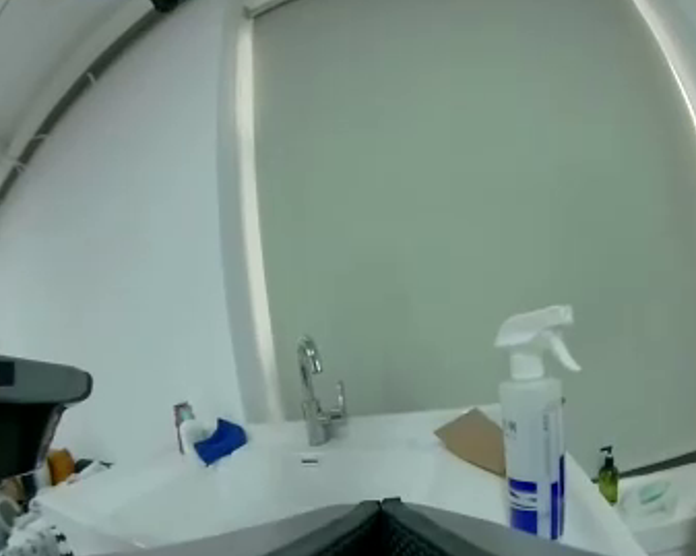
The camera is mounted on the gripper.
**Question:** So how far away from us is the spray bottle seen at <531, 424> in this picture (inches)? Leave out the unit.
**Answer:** 8.8

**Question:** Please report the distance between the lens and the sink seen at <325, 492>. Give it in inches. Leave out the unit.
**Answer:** 19.2

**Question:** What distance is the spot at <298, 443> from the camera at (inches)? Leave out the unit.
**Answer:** 27.3

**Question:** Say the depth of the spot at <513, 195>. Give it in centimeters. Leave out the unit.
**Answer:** 83.5

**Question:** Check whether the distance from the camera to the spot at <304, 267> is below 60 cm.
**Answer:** No

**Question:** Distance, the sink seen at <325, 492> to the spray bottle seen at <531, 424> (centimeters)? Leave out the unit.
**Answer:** 43.3

